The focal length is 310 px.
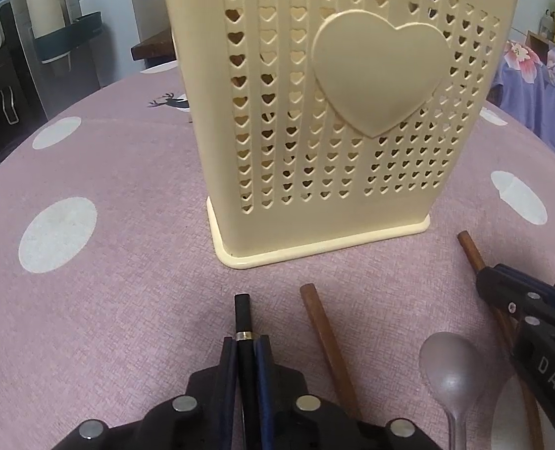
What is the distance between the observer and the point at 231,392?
77mm

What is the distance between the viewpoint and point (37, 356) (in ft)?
0.365

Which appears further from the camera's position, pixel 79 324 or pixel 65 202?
pixel 65 202

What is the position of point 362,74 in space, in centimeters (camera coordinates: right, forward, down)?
(2.9, 9.1, -5.1)

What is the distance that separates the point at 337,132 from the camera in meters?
0.110

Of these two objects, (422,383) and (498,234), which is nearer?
(422,383)

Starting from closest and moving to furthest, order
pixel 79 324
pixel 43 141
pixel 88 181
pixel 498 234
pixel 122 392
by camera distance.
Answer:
pixel 122 392 < pixel 79 324 < pixel 498 234 < pixel 88 181 < pixel 43 141

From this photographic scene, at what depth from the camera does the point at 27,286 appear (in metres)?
0.141

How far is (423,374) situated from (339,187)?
0.094 meters

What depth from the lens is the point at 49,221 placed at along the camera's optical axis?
0.179 meters

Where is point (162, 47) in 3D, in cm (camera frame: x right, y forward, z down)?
(-25.6, 59.7, -43.5)

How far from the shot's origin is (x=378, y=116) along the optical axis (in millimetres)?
106

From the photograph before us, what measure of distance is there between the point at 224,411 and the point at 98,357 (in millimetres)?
87

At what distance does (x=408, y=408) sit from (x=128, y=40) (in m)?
0.901

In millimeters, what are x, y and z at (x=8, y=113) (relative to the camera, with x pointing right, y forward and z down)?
(-636, 488, -310)

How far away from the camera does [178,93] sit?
1.046 ft

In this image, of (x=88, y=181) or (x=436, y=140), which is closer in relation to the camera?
(x=436, y=140)

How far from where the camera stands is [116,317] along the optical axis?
0.432ft

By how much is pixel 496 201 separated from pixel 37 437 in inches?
13.54

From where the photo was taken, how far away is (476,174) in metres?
0.228

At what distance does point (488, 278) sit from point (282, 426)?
0.135 metres

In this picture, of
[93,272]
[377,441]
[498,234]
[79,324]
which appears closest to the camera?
[377,441]

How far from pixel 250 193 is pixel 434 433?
133 millimetres
